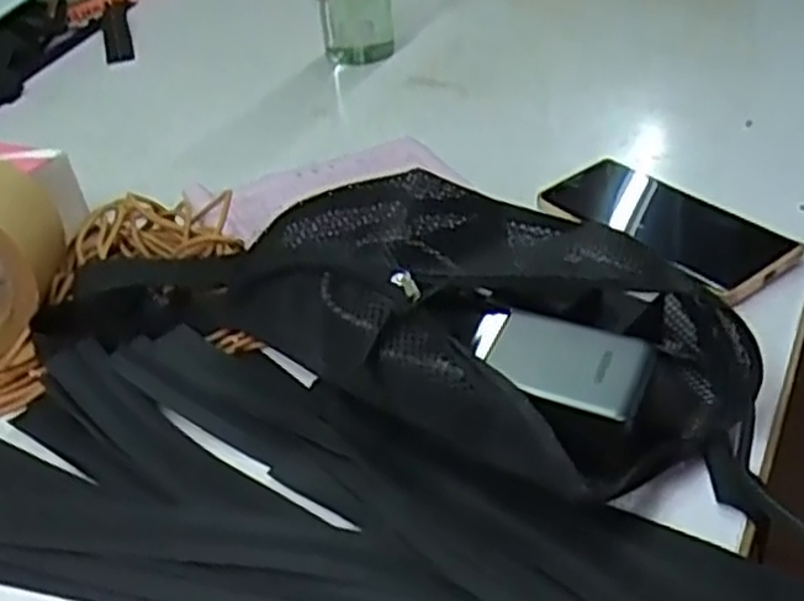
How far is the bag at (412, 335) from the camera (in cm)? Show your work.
Edge pixels: (50, 308), (751, 491)
True size ≈ 40.8 cm
Size in pixels = √((751 − 50)² + (491 − 308)²) = 724 px
Focal length ≈ 850 px
Depth = focal length × true size / size in pixels = 850 × 40.8 / 724 = 47.9 cm
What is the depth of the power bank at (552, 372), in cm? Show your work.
Edge pixels: (475, 334), (645, 385)
True size ≈ 8.5 cm
Size in pixels = √((645 − 475)² + (385 − 334)²) = 177 px
Depth = focal length × true size / size in pixels = 850 × 8.5 / 177 = 40.8 cm
